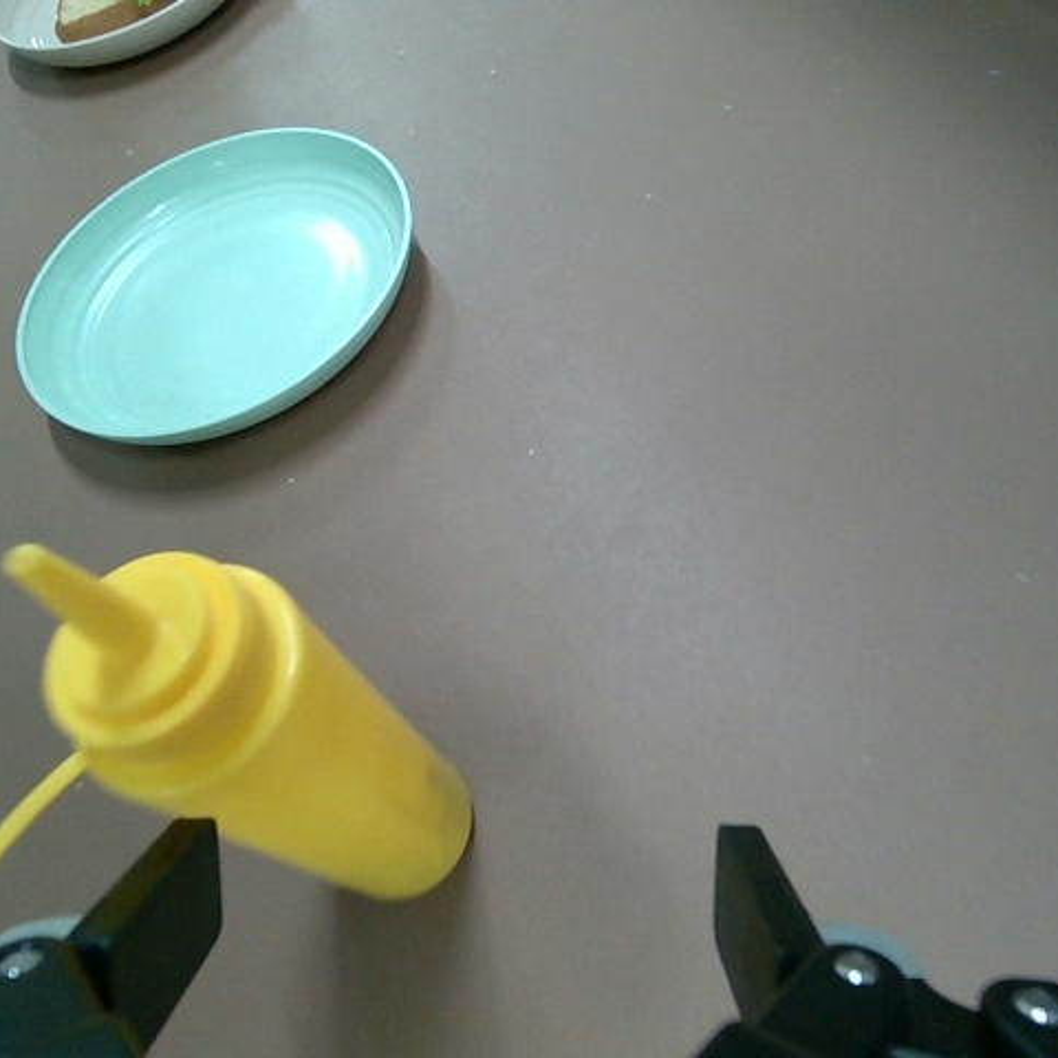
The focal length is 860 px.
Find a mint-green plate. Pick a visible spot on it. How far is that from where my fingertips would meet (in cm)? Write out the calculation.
Where the fingertips would meet: at (476, 843), depth: about 16.4 cm
Mint-green plate: at (219, 278), depth: about 42.5 cm
Ahead = object depth - fingertip depth = 42.5 - 16.4 = 26.1 cm
Right of the fingertips: about -14.6 cm
Down from the fingertips: about -18.7 cm
Straight-line distance = sqrt(ahead^2 + right^2 + down^2) = sqrt(26.1^2 + (-14.6)^2 + (-18.7)^2) = 35.3 cm
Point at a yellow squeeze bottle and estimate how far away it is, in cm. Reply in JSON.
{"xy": [252, 741], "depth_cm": 15.1}
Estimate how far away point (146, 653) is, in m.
0.143
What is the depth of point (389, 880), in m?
0.240
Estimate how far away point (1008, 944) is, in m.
0.226
